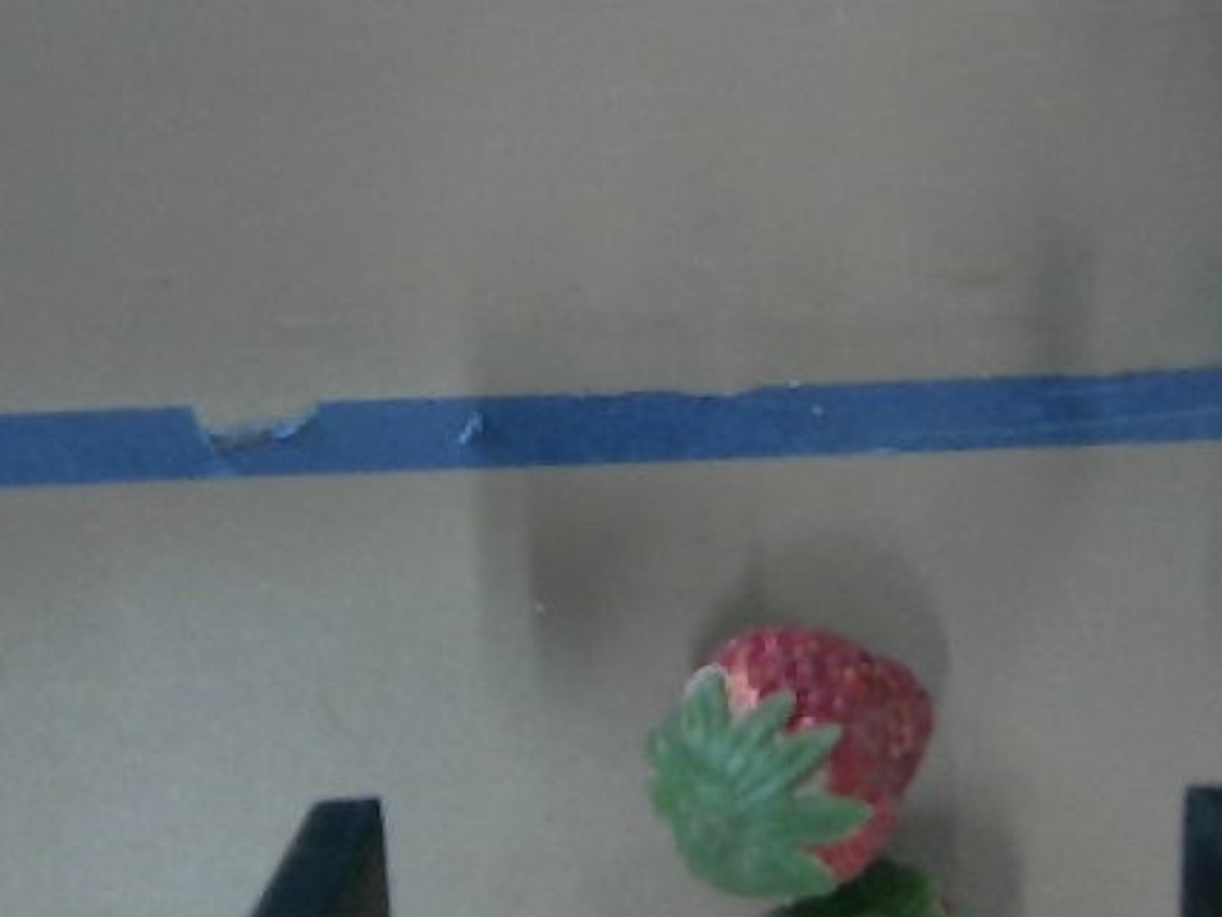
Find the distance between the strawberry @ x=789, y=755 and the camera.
It's 15.6 centimetres away.
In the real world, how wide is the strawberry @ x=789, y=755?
Maybe 3.0 centimetres.
